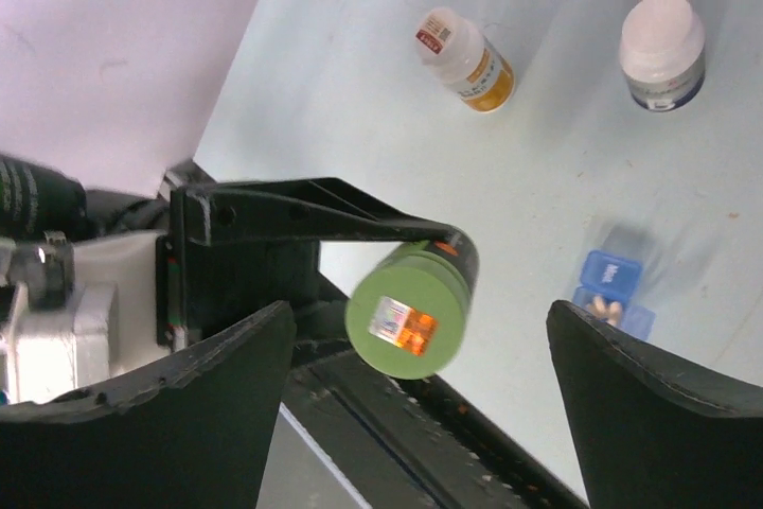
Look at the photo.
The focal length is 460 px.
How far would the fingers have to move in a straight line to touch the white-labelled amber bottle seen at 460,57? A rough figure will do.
10 inches.
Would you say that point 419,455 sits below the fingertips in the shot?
Yes.
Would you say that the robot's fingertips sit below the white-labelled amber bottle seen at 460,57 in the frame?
Yes.
